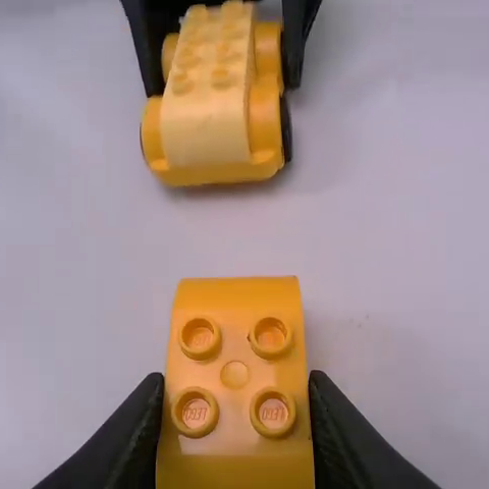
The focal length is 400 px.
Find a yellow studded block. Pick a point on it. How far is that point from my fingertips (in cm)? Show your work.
Where the fingertips would meet: at (238, 395), depth: about 9.5 cm
Yellow studded block: at (235, 418), depth: about 8.5 cm
Ahead = object depth - fingertip depth = 8.5 - 9.5 = -1.0 cm
Right of the fingertips: about -0.1 cm
Down from the fingertips: about 0.1 cm
Distance = sqrt(ahead^2 + right^2 + down^2) = sqrt((-1.0)^2 + (-0.1)^2 + 0.1^2) = 1.0 cm
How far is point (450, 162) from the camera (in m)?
0.16
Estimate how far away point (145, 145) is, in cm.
15.9
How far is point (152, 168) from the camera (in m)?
0.16
